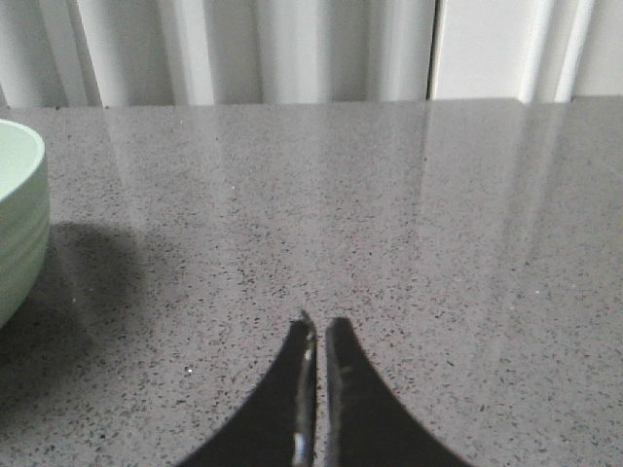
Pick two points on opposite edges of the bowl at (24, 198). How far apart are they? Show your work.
True size ≈ 10.0 cm
Edges: (24, 125), (24, 298)
Size in pixels = 298 − 125 = 173 px
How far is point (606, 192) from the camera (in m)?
0.41
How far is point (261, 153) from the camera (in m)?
0.49
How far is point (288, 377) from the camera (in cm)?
8.6
